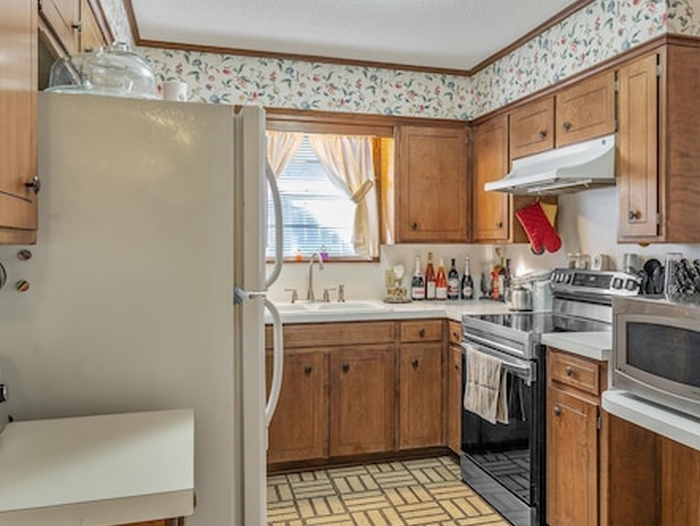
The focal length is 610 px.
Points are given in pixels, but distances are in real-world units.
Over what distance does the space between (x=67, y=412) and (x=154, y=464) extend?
1.58 feet

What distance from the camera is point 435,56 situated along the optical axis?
153 inches

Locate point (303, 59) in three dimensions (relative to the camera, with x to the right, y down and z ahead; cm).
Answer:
(-29, -131, 394)

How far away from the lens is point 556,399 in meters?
2.54

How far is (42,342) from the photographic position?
5.06 ft

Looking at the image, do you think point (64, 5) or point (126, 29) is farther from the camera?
point (126, 29)

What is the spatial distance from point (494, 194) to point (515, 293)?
0.72m

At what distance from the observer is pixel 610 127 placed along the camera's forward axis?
277 cm

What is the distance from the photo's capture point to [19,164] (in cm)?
136

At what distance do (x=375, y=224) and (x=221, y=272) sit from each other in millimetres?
2722

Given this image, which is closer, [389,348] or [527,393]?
[527,393]

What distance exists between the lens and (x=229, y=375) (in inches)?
64.5

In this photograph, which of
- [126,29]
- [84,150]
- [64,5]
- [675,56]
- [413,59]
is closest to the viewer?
[84,150]

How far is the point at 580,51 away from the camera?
2.98 m

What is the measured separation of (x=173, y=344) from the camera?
5.30 ft

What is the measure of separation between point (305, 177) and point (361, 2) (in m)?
1.45

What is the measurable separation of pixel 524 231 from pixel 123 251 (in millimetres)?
2705

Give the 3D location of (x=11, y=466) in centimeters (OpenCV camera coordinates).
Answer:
(-62, 38, 119)

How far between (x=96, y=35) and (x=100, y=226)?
1220 millimetres

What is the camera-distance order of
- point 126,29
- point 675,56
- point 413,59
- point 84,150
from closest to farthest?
1. point 84,150
2. point 675,56
3. point 126,29
4. point 413,59

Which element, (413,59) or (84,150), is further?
(413,59)

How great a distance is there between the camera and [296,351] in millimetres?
3514

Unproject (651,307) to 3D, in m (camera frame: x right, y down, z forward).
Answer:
(0.98, 0.14, 1.90)
